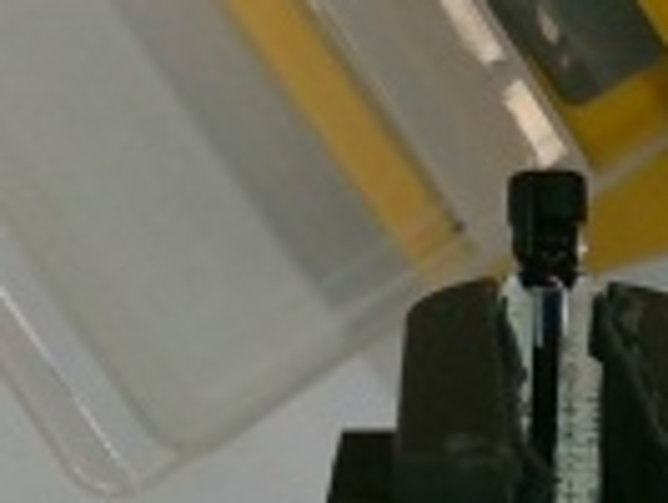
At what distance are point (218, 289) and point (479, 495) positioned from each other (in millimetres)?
267

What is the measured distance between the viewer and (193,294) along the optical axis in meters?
0.339

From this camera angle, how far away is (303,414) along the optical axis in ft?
1.106

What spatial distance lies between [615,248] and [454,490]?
134mm

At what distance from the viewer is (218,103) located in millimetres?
347

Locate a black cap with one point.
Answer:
[544, 213]

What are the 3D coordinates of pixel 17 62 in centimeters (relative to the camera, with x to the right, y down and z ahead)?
(-9.3, -5.6, 34.2)

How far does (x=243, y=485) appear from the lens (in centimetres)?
33.3

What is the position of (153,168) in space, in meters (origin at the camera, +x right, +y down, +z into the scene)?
(-0.054, -0.025, 0.343)

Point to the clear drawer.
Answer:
[22, 88]

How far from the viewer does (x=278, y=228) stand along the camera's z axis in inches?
13.55

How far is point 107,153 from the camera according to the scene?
0.342 metres

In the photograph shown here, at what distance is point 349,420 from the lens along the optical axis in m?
0.338

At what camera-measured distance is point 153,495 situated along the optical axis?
12.99 inches

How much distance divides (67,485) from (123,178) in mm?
93
